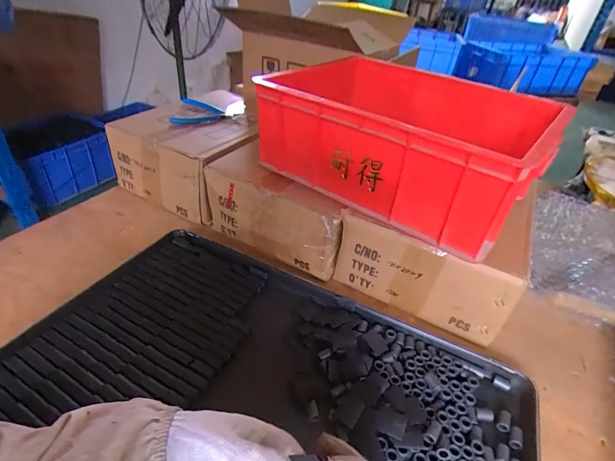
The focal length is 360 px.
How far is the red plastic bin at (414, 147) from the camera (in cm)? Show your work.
Opposite edges: (251, 79), (557, 151)
Physical size ≈ 50.0 cm
Size in the image = √((557 − 251)² + (151 − 79)²) = 314 px
Depth = focal length × physical size ÷ size in the image = 360 × 50.0 ÷ 314 = 57.3 cm
